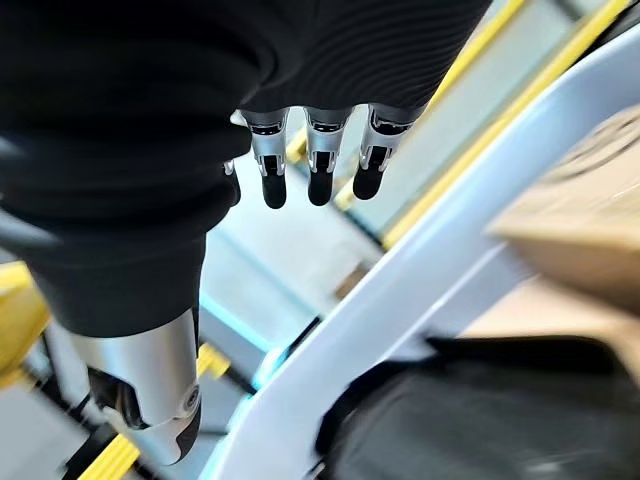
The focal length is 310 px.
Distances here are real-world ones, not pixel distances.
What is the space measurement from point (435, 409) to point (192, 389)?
18.7 cm

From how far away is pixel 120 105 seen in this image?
43 millimetres

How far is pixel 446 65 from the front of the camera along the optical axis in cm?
8.5

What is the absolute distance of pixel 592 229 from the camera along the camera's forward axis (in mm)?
163

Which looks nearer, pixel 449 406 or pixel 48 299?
pixel 48 299

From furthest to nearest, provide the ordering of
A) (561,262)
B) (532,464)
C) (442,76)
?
(561,262) > (532,464) > (442,76)

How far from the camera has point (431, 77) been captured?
0.09m

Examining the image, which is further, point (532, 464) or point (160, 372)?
point (532, 464)

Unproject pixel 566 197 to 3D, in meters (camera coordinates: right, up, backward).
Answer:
(0.165, 0.036, -0.199)

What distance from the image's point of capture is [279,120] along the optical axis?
138 millimetres

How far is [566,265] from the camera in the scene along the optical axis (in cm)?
19.4

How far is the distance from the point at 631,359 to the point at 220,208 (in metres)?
0.20

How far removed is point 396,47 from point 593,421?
18.0 centimetres

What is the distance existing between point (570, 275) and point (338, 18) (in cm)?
21.7

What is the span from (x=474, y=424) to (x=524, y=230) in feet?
0.42

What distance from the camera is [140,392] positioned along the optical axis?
73 millimetres

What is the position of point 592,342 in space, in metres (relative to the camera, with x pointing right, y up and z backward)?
(0.151, -0.046, -0.165)

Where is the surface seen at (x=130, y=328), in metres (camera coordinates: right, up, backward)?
(-0.035, -0.015, -0.063)

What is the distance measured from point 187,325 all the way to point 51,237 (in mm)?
32

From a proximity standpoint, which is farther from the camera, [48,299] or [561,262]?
[561,262]

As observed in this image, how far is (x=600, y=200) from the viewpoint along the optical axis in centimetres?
17.2

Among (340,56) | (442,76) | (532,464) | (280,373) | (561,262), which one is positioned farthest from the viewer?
(280,373)

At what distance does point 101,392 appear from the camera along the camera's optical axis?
0.07m
